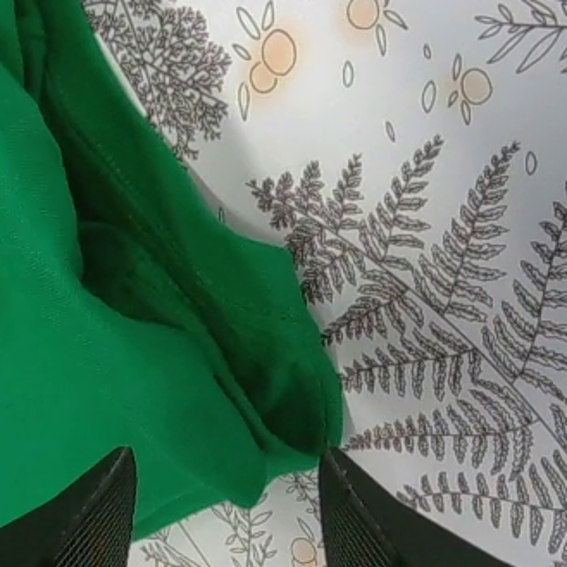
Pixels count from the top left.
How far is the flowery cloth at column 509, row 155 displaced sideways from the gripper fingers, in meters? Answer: 0.067 m right
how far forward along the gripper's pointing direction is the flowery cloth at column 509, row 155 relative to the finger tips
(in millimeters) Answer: 61 mm
